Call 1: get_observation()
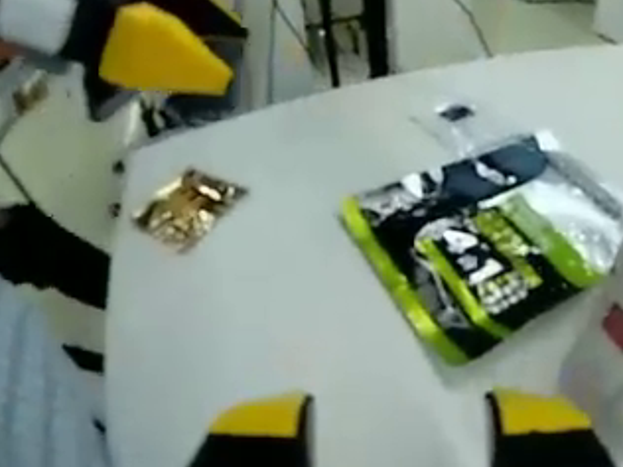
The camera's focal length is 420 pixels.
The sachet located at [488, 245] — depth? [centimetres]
19.7
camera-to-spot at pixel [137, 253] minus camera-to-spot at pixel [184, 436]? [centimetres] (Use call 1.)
8.8
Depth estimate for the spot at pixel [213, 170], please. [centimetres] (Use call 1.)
29.6
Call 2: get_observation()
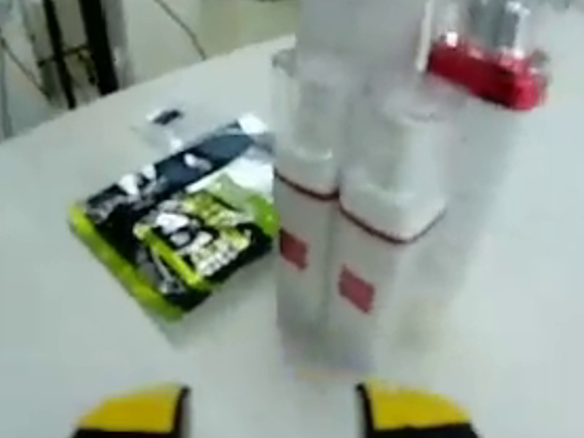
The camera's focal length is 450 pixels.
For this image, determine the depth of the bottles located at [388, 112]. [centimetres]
11.5
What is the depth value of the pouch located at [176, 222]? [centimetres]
25.0
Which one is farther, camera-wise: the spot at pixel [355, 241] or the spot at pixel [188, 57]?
spot at pixel [188, 57]
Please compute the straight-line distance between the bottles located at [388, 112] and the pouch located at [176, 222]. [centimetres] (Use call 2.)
16.7
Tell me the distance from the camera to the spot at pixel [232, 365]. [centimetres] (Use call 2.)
18.7
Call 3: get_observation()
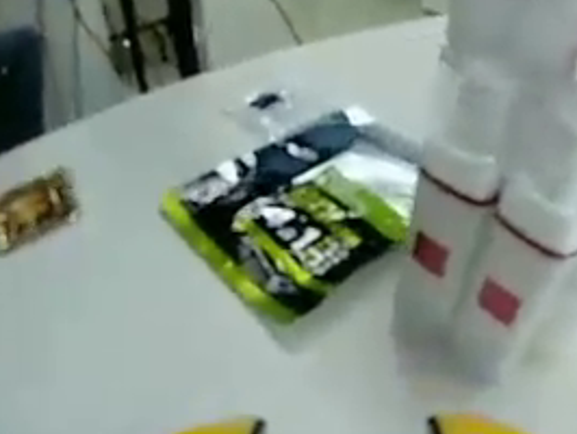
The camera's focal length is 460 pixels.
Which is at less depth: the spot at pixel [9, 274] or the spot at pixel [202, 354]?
spot at pixel [202, 354]
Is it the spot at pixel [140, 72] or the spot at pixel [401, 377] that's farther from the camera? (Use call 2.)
spot at pixel [140, 72]
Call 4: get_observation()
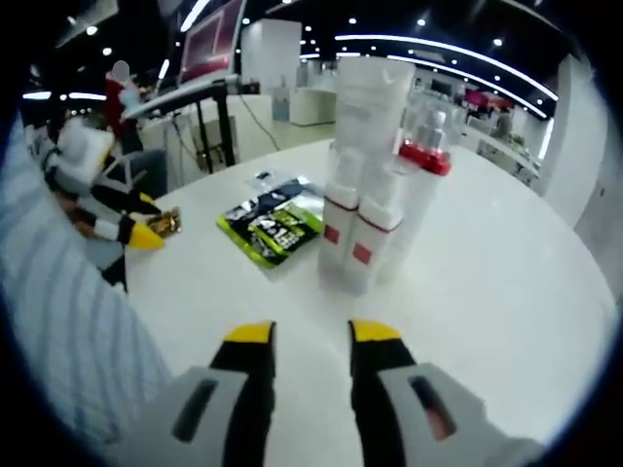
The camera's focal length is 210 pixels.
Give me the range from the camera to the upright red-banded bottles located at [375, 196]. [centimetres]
12.4
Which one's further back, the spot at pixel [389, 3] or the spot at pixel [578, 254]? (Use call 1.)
spot at pixel [389, 3]
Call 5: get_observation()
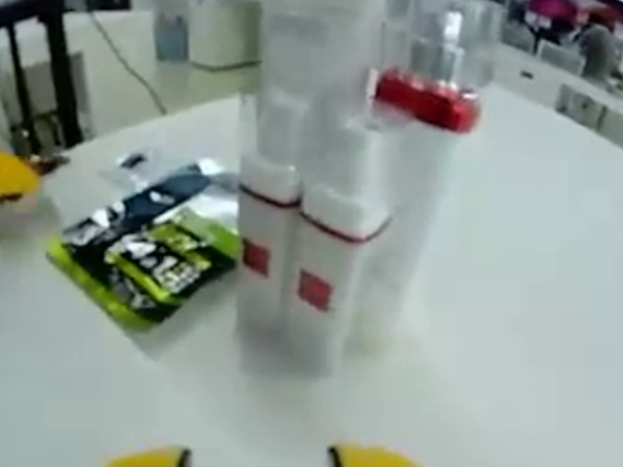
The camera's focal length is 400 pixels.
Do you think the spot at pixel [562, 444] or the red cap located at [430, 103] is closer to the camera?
red cap located at [430, 103]
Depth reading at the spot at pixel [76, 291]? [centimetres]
20.5
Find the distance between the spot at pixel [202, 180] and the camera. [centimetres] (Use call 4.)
33.8
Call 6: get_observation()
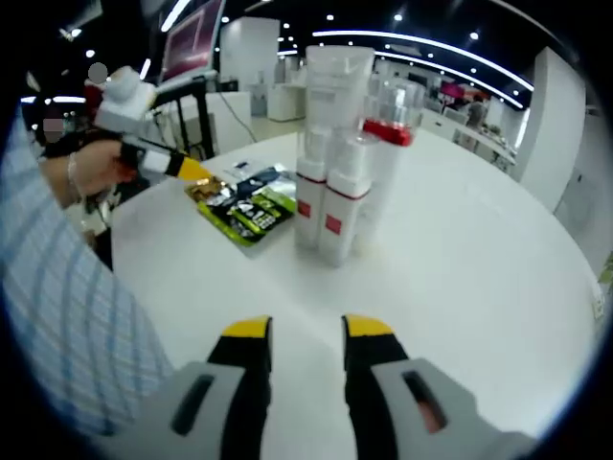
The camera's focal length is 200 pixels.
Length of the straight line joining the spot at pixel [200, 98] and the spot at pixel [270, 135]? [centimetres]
209.3
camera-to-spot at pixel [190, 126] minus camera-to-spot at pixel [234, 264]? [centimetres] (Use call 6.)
124.0
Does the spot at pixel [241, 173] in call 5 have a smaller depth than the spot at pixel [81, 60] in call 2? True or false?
True.
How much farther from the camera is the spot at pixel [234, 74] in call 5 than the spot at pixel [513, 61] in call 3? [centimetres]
289.1
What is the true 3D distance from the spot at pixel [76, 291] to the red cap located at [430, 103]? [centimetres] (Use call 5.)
20.9
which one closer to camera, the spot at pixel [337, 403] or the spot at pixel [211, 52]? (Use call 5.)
spot at pixel [337, 403]
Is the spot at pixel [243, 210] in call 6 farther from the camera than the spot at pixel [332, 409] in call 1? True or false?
True.
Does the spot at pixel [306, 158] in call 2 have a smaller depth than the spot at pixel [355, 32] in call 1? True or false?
True.
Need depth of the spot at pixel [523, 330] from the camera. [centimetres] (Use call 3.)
13.7
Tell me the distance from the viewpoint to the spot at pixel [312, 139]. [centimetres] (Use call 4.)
250.0
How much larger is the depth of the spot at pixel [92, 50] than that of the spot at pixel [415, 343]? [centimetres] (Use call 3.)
125.3
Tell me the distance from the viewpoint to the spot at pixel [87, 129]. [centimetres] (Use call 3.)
34.1
